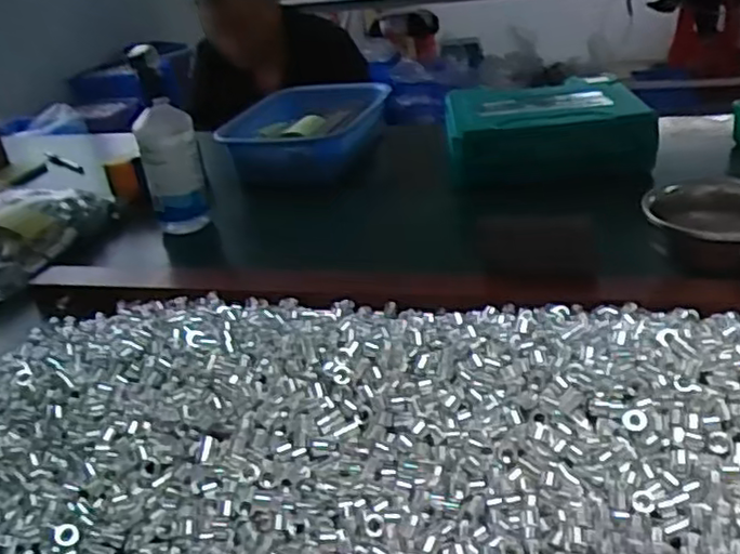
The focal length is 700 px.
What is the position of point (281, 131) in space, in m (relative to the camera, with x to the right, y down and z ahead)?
(-0.132, -0.218, 1.051)

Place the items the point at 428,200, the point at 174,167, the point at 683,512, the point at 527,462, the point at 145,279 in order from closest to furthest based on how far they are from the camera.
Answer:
the point at 683,512
the point at 527,462
the point at 174,167
the point at 145,279
the point at 428,200

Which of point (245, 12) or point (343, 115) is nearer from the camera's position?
point (343, 115)

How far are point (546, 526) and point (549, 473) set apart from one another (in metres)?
0.035

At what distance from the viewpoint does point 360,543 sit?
0.397 meters

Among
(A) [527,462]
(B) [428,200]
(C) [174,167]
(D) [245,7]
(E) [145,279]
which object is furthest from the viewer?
(D) [245,7]

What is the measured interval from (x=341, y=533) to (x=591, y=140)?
0.615 m

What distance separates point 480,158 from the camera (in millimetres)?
864

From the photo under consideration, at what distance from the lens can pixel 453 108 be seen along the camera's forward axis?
0.979 m

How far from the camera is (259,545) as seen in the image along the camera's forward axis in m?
0.400

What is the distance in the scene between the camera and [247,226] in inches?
38.24

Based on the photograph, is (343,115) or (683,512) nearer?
(683,512)

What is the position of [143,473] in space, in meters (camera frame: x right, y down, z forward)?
(-0.144, 0.125, 0.447)

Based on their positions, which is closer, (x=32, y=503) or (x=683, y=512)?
(x=683, y=512)

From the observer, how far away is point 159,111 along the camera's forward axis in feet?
2.671

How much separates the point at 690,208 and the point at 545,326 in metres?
0.238

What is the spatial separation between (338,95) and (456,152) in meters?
0.333

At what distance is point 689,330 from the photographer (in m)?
0.453

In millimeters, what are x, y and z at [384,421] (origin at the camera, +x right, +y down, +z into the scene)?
(9, 92, 449)

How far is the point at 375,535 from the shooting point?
1.308 ft

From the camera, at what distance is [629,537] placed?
0.382 m

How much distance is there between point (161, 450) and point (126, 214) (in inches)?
22.86

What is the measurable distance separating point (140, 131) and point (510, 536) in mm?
636
